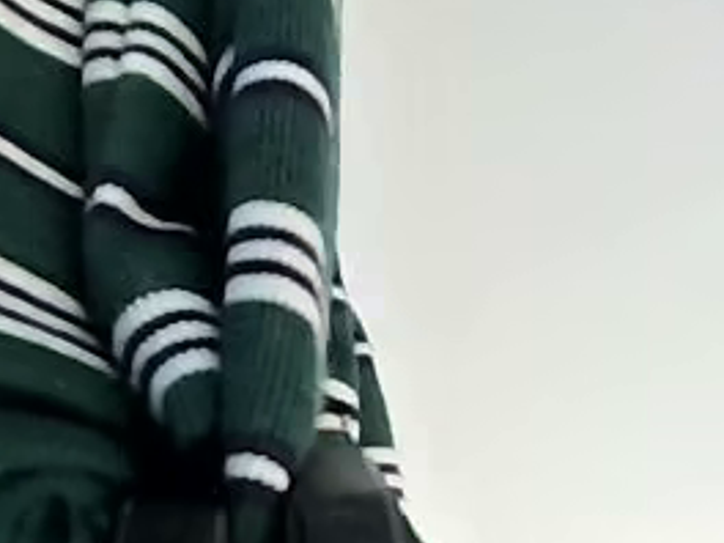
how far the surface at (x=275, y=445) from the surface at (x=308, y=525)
13 millimetres

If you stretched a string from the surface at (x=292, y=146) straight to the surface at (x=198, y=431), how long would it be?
39 millimetres

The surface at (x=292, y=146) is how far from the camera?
106 millimetres

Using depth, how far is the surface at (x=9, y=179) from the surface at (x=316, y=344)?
46 millimetres

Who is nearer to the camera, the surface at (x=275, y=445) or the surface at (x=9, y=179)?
the surface at (x=275, y=445)

